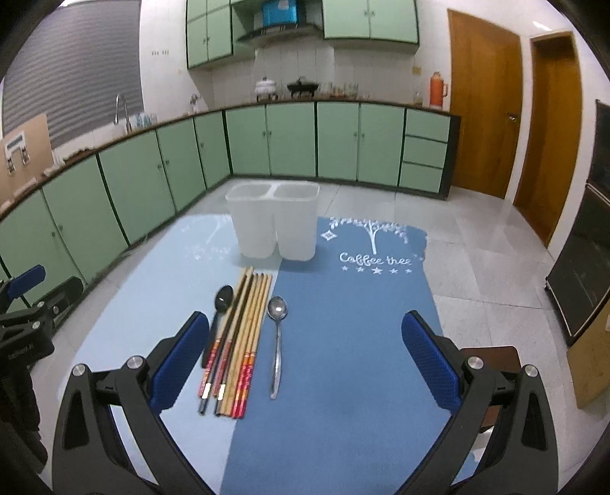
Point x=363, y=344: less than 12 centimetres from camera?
nope
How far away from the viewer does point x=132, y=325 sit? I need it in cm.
29.5 centimetres
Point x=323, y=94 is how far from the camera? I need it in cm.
169.8 centimetres
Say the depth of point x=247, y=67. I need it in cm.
200.3 centimetres
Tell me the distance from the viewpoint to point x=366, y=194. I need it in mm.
1853 millimetres
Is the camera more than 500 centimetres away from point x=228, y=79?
nope
